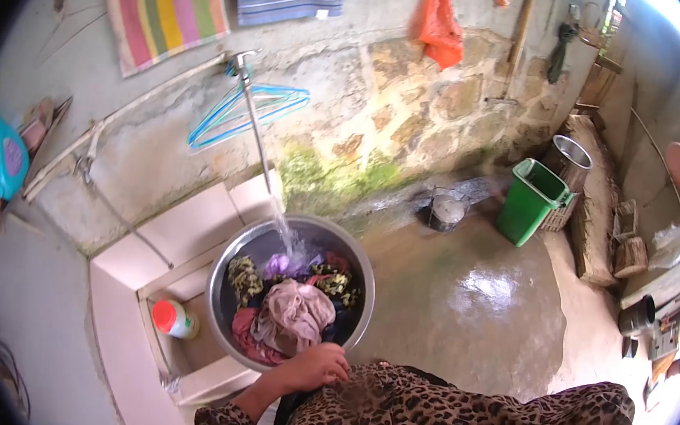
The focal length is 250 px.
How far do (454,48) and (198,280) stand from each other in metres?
1.707

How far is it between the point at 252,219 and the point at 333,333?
683mm

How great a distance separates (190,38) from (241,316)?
94.3cm

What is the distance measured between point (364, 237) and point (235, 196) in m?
0.900

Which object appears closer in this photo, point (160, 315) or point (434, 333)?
point (160, 315)

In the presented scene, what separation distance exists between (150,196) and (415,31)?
1362 mm

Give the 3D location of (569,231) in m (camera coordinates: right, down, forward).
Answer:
(2.165, 0.184, 1.657)

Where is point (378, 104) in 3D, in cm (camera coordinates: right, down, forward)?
(18.3, -52.9, 115.0)

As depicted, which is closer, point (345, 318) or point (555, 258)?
point (345, 318)

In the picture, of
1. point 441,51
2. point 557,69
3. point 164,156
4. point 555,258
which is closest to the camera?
point 164,156

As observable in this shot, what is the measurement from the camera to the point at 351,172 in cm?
142.2

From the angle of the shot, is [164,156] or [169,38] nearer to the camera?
[169,38]

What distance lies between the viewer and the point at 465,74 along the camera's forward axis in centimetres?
121.4

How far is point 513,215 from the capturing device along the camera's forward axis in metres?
1.516

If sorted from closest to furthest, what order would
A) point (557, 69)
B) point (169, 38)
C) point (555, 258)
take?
point (169, 38)
point (557, 69)
point (555, 258)

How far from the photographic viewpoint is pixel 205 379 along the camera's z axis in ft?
2.695

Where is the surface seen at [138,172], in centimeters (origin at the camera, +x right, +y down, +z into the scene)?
(-80.8, -15.6, 76.3)

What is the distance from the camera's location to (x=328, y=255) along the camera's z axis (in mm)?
1058

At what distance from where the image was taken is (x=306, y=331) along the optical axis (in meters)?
0.811

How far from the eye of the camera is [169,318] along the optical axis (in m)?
0.930

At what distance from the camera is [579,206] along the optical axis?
1515 millimetres

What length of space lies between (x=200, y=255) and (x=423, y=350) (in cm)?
134.1

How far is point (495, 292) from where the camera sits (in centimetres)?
140.1
